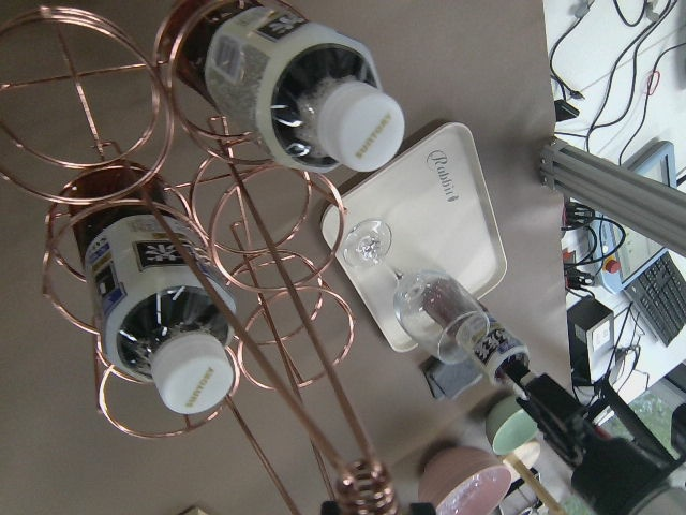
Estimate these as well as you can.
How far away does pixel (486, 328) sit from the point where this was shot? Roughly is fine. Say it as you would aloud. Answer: Sixty-one centimetres.
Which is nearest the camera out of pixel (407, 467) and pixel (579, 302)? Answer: Pixel (407, 467).
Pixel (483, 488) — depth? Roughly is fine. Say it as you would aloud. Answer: One hundred one centimetres.
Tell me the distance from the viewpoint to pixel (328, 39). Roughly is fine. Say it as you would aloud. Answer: Twenty-three centimetres.
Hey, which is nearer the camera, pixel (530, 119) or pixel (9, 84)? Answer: Pixel (9, 84).
